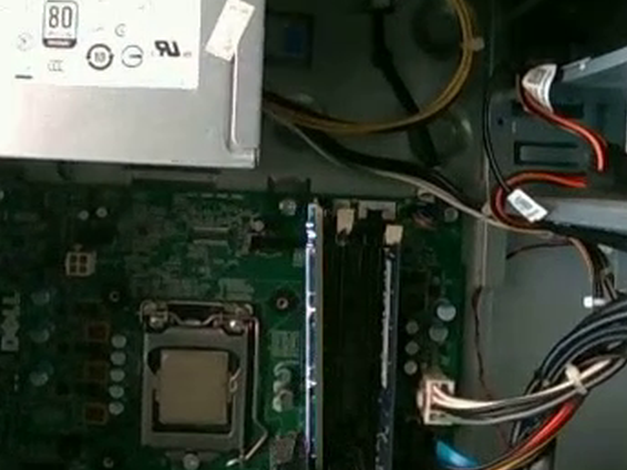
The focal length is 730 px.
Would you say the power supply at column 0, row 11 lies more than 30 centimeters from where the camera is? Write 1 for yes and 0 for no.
0
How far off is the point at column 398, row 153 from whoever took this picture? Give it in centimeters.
33.2 centimeters
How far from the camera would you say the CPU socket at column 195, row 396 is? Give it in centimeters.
32.1 centimeters
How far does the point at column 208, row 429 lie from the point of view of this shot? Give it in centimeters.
32.4 centimeters
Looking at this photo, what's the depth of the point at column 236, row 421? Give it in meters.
0.324 meters
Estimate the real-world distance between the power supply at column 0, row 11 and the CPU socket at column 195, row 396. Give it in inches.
7.7 inches
